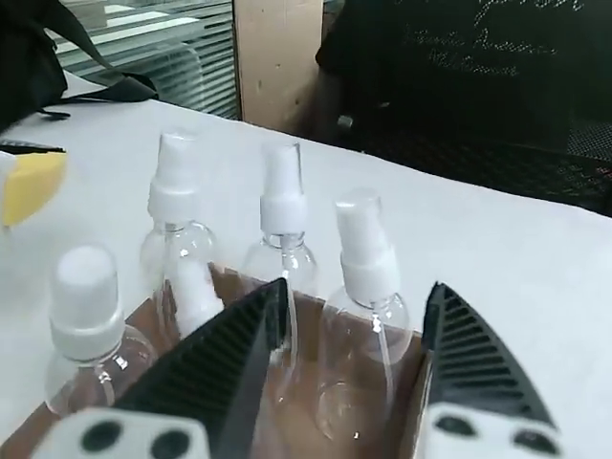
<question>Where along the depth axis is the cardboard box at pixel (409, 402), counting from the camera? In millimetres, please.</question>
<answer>249 mm.</answer>
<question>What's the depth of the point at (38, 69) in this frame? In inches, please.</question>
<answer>21.7 in.</answer>
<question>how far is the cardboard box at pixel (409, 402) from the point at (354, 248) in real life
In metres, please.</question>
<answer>0.122 m.</answer>
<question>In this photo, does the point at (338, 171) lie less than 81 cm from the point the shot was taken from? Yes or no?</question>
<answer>Yes.</answer>
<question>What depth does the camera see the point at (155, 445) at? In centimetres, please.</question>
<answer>7.1 cm.</answer>
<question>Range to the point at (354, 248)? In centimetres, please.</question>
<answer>17.8 cm.</answer>
